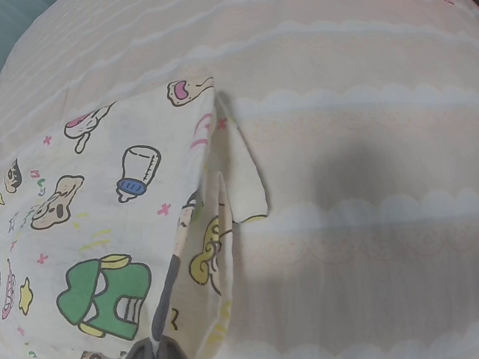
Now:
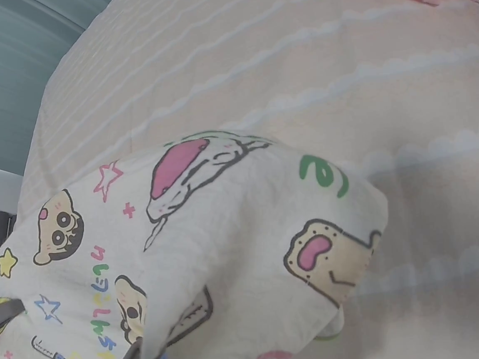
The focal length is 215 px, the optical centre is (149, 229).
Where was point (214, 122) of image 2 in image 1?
[138, 71]
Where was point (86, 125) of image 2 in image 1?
[37, 78]
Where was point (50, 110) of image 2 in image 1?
[12, 66]
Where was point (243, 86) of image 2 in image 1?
[172, 41]
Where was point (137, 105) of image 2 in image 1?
[82, 59]
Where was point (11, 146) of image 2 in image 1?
out of view
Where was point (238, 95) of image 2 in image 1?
[165, 48]
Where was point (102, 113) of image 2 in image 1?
[52, 67]
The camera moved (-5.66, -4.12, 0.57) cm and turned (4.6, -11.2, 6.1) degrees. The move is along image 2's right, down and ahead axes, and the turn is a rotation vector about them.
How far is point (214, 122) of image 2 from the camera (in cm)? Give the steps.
Same point in image 1: (138, 71)
Lens distortion: too large to triangulate
Estimated depth ≈ 20.6 cm
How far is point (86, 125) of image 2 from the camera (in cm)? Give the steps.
Same point in image 1: (37, 78)
Lens distortion: too large to triangulate
Estimated depth ≈ 44.1 cm
